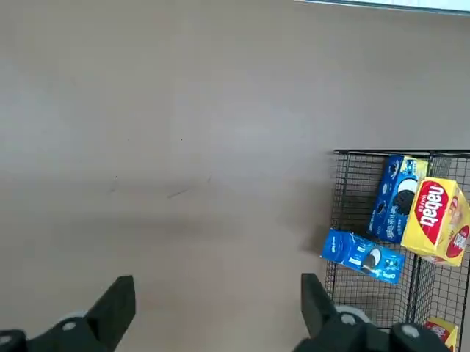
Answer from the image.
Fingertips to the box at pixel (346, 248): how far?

That's about 40.7 cm.

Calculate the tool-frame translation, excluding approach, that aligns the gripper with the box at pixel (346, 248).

It's 20.3 cm to the right and 11.1 cm down in the gripper's frame.

